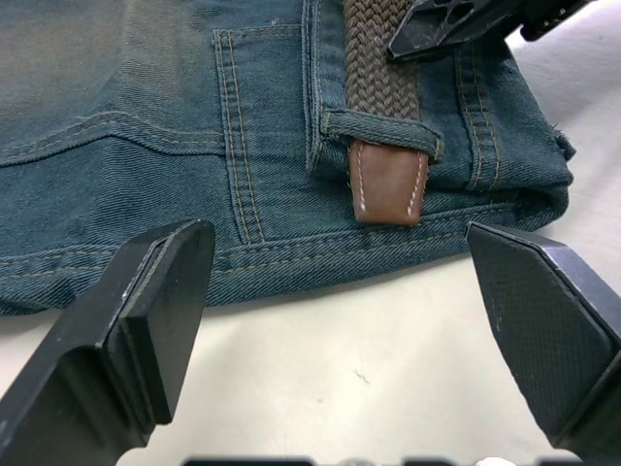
<question>Pixel 507,349 — depth?
[1] 38.2 centimetres
[2] 8.2 centimetres
[3] 13.7 centimetres
[4] 22.9 centimetres</question>
<answer>2</answer>
<question>depth from camera for pixel 144,279
[1] 44.6 centimetres
[2] 12.3 centimetres
[3] 23.4 centimetres
[4] 6.5 centimetres</question>
<answer>4</answer>
<question>Identify whichever of pixel 114,183 and pixel 91,69 lies farther from the camera.
[1] pixel 91,69
[2] pixel 114,183</question>
<answer>1</answer>
<question>By what amount is pixel 286,224 deeper than pixel 179,239?
[1] 1.9 centimetres
[2] 6.2 centimetres
[3] 3.4 centimetres
[4] 1.0 centimetres</question>
<answer>2</answer>
<question>How far is it from pixel 91,69 over to pixel 429,207?
[1] 30.8 centimetres
[2] 16.1 centimetres
[3] 58.6 centimetres</question>
<answer>2</answer>
<question>How far off is pixel 429,207 from whoever took this picture?
[1] 14.4 centimetres
[2] 6.7 centimetres
[3] 1.5 centimetres
[4] 3.2 centimetres</question>
<answer>1</answer>
